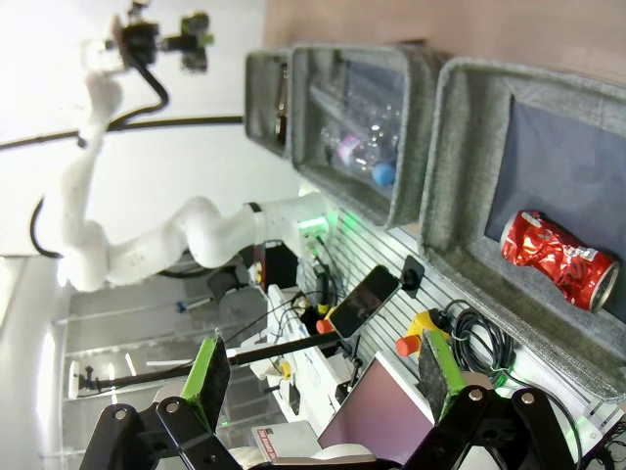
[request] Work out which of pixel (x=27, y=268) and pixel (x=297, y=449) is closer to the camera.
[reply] Pixel (x=297, y=449).
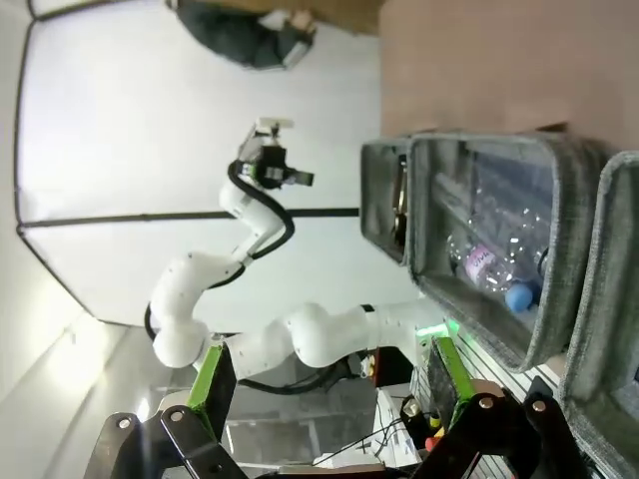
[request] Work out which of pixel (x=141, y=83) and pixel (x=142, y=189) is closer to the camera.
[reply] Pixel (x=141, y=83).
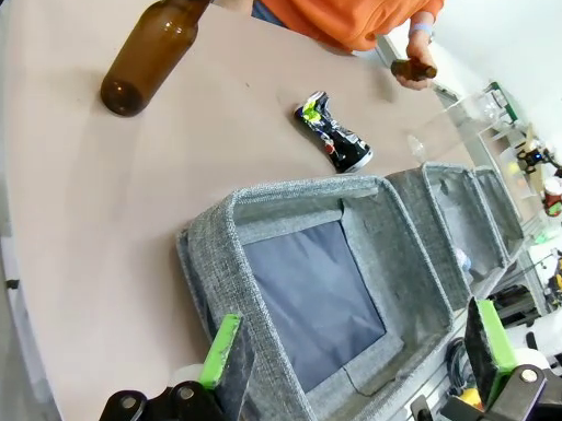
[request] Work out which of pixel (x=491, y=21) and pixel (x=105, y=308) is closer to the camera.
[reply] Pixel (x=105, y=308).
